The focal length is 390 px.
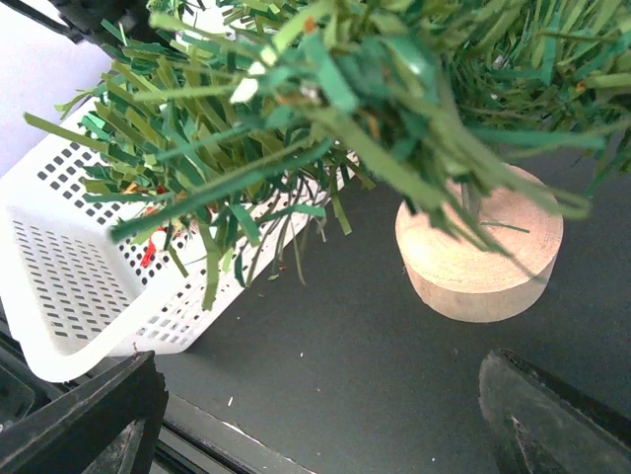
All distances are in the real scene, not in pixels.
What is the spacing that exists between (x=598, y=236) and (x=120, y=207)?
1.418ft

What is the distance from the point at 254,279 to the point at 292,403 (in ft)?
0.350

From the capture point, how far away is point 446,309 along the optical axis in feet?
0.809

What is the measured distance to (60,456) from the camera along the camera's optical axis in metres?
0.059

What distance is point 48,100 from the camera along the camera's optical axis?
2.145 ft

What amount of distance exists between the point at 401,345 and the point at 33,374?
343 mm

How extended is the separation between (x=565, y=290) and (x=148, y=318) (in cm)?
25.3

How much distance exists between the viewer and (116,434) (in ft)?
0.248

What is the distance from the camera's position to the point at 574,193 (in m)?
0.267

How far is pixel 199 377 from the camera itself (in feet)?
0.980

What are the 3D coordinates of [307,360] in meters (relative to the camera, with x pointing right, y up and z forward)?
(-0.003, -0.087, 0.275)

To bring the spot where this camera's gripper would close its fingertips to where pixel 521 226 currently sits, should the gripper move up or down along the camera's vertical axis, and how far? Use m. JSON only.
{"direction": "up", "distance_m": 0.040}

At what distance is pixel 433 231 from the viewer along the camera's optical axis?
234 millimetres

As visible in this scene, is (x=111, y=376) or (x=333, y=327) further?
(x=333, y=327)

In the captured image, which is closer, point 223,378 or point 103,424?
point 103,424

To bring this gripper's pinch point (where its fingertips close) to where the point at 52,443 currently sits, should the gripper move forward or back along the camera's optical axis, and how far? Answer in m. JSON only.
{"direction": "back", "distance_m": 0.039}

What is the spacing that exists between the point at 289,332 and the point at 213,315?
6.3cm

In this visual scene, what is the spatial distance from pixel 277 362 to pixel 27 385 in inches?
9.69

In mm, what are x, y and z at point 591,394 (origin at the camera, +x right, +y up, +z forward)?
(153, -85, 209)

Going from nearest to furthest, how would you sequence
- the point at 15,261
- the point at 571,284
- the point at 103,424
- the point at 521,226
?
the point at 103,424
the point at 521,226
the point at 571,284
the point at 15,261

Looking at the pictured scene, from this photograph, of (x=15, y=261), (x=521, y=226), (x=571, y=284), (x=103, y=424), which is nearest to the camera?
(x=103, y=424)

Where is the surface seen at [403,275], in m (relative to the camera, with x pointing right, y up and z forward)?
(0.067, -0.027, 0.283)

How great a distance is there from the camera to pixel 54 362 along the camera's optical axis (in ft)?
0.716

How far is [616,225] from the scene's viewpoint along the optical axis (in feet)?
0.812

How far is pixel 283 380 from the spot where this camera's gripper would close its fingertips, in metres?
0.192

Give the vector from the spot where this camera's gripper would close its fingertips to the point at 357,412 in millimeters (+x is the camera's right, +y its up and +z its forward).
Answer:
(27, -78, 151)
